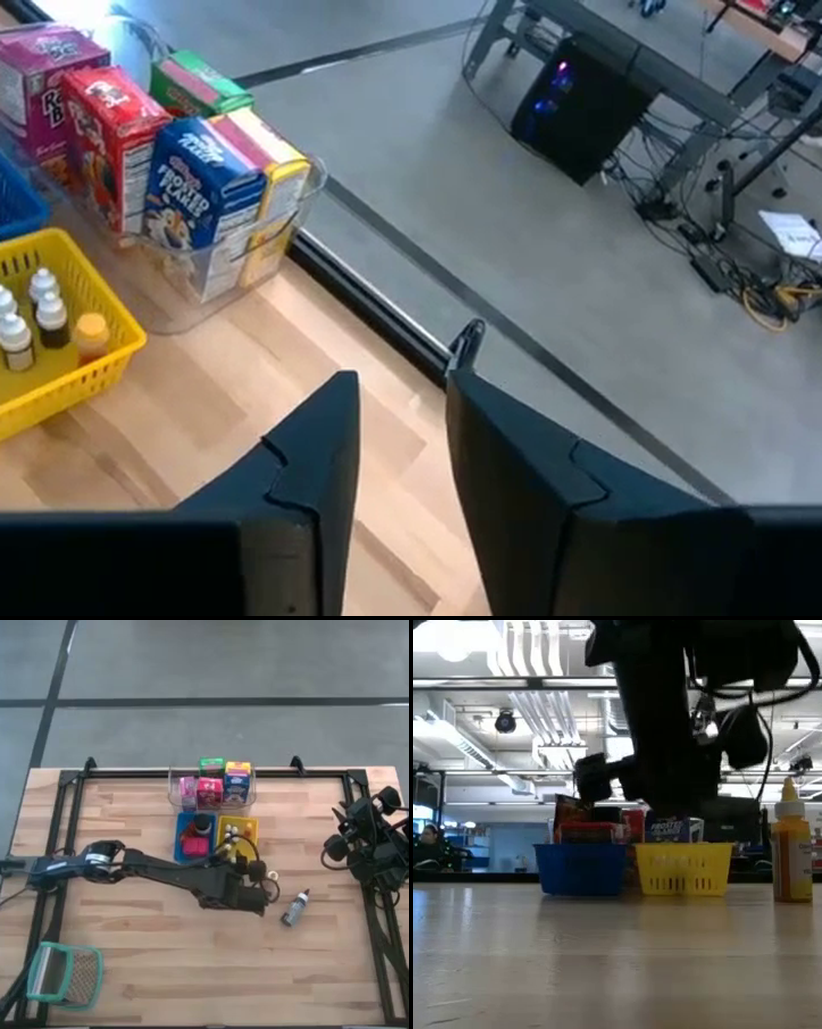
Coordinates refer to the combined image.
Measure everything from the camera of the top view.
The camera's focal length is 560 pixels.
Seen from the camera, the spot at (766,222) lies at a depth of 293.8 cm.
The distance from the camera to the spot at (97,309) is 35.8 cm.
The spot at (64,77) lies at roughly 35.9 cm from the camera.
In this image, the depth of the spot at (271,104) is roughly 219.6 cm.
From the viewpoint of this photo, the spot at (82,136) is 37.6 cm away.
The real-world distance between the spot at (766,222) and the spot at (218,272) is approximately 320.4 cm.
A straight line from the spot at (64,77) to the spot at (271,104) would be 197.9 cm long.
